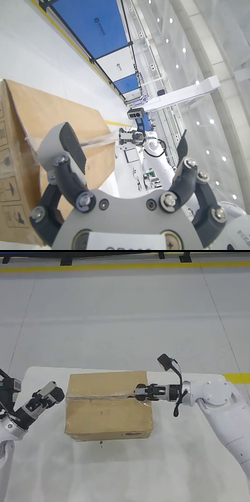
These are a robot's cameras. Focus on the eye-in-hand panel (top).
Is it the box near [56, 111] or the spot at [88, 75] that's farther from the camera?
spot at [88, 75]
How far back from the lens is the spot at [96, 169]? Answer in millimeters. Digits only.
301
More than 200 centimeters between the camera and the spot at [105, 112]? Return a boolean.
true
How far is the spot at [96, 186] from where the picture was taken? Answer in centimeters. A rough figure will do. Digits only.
28
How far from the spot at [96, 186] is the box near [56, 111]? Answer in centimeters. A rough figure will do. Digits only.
20
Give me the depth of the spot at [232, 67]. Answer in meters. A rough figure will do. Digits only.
4.21
